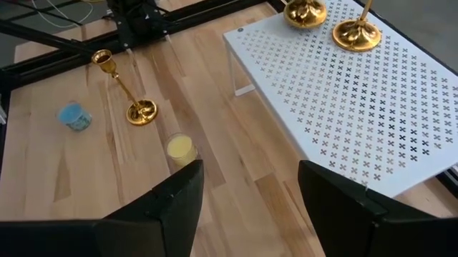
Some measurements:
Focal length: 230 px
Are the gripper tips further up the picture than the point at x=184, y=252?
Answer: yes
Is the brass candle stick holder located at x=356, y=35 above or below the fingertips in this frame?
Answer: above
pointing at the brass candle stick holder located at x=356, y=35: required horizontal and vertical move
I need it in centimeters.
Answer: right: 17.0; up: 6.7
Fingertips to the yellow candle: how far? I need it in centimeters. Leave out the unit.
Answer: 31.2
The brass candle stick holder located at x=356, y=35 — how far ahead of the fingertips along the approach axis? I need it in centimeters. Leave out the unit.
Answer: 26.5
